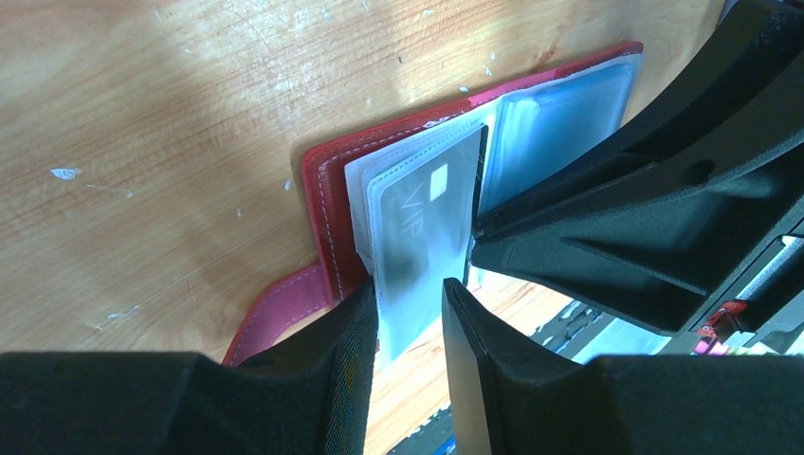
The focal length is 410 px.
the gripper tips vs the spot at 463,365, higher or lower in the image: higher
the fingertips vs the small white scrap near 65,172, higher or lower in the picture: lower
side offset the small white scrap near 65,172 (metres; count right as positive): -0.068
